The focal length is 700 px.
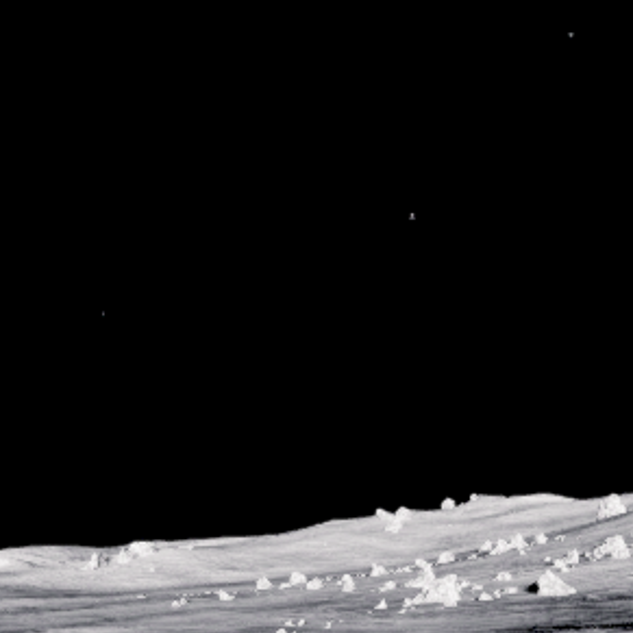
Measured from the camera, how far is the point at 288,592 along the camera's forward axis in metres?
50.4

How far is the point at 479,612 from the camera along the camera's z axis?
2814 cm

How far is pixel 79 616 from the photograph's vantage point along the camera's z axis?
42138 mm

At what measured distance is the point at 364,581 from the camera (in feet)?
177

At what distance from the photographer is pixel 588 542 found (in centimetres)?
5490

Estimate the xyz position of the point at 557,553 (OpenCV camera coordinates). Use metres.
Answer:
(18.99, 18.94, 51.71)

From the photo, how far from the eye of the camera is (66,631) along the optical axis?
110 feet

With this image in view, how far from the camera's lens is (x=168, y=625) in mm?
33559

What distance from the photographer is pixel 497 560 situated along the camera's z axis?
182 feet

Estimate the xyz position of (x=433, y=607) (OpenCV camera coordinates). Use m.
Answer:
(5.76, 14.45, 31.83)

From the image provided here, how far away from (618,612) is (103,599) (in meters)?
48.8

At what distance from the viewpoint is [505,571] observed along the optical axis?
47050 millimetres

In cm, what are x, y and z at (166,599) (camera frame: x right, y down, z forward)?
(-1212, 2308, 5273)
